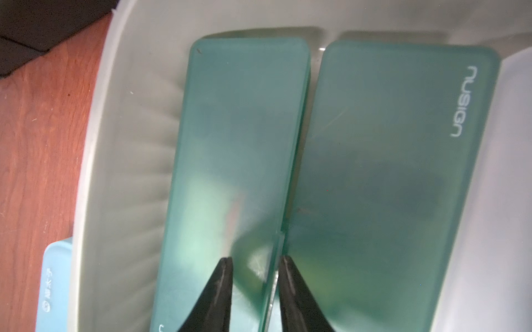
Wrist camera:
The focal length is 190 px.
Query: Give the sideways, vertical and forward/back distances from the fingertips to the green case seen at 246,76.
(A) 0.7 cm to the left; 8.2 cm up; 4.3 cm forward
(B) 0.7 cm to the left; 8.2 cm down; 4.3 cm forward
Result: (A)
